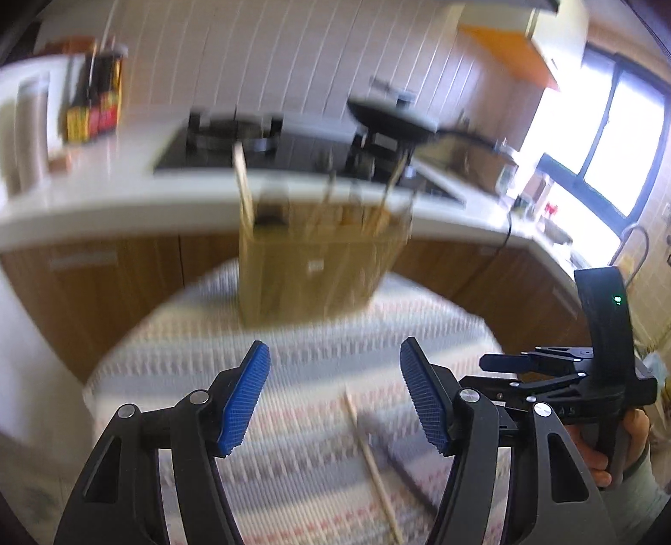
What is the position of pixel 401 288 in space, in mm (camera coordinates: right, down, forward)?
(113, 28, 448)

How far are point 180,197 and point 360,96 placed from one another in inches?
32.66

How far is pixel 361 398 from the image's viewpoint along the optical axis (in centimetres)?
28.1

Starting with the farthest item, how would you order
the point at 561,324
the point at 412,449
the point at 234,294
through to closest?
the point at 561,324
the point at 234,294
the point at 412,449

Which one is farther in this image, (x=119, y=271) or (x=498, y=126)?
(x=498, y=126)

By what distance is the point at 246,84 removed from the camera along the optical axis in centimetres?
66.2

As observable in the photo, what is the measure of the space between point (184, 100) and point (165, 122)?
0.330ft

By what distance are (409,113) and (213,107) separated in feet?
1.982

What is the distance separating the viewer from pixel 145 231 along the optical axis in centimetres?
29.9

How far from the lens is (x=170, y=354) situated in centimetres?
24.7

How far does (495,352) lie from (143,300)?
632mm

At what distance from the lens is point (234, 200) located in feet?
1.070

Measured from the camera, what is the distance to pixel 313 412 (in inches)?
9.97

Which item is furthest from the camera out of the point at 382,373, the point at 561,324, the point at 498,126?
the point at 498,126

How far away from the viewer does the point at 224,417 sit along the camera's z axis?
0.212 feet

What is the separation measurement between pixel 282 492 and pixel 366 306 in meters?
0.276

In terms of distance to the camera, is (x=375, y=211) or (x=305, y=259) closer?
(x=305, y=259)

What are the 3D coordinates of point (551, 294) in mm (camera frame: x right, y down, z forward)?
(773, 73, 713)

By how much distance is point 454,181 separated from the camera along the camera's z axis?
89.3 centimetres

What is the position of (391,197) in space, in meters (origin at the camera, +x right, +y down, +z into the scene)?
(0.108, -0.146, 0.488)

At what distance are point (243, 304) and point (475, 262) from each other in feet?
2.269

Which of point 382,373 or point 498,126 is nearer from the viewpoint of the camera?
point 382,373

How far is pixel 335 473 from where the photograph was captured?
207mm
